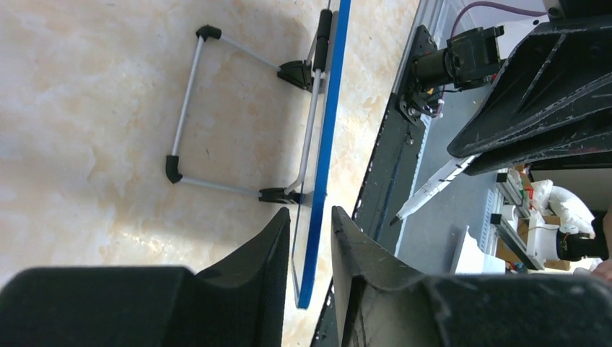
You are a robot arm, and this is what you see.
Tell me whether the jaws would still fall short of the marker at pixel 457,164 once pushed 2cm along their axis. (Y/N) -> Y
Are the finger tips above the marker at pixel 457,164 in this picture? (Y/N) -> N
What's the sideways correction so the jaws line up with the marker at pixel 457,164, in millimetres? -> 87mm right
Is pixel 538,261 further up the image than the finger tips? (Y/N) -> N
